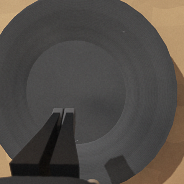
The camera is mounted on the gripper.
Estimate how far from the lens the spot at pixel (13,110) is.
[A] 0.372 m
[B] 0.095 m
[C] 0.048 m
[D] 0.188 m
D
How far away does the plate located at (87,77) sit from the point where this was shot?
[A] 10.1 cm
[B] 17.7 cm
B
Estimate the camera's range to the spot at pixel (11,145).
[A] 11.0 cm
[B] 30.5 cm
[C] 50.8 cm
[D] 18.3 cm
D
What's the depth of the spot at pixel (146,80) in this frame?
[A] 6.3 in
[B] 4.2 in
A
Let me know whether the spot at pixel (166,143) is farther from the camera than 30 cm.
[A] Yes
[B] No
B
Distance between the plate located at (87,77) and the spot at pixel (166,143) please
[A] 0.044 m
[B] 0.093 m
B
